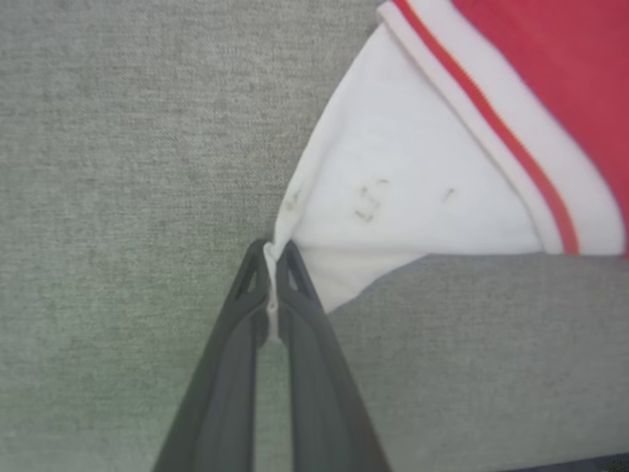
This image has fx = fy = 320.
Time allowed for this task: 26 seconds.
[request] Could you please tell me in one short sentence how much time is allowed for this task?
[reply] The time allowed for this task is 26 seconds.
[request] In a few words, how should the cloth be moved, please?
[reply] Lift slowly, without tugging.
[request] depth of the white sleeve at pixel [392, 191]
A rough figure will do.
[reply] 4 inches
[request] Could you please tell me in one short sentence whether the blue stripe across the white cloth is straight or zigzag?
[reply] The stripe on the white cloth is actually red rather than blue, and it is not zigzag.
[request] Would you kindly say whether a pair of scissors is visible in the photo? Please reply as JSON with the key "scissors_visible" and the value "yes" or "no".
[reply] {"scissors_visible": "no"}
